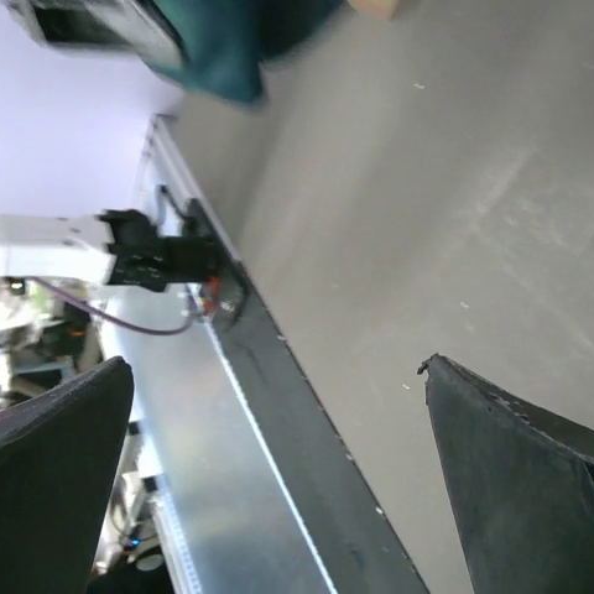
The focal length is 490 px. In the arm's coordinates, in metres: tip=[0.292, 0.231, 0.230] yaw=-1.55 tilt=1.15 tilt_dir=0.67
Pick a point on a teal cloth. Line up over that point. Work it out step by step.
Teal cloth: pixel (230, 36)
Where the gripper would land: (581, 324)
Error right in the image ≈ -0.080 m
Error up in the image ≈ 0.138 m
Image right, in the arm's axes = (cos(yaw), sin(yaw)) = (cos(-1.55), sin(-1.55)) = (0.021, -1.000)
Image up, in the arm's axes = (-sin(yaw), cos(yaw)) = (1.000, 0.021)
Move = error right × image right + error up × image up = -0.080 × (0.021, -1.000) + 0.138 × (1.000, 0.021) = (0.136, 0.083) m
Goal = tip + move = (0.292, 0.231) + (0.136, 0.083) = (0.428, 0.314) m
Length of the move = √(0.136² + 0.083²) = 0.159 m
Lined up to begin with (within 0.02 m)? 0.159 ≥ 0.02, so no
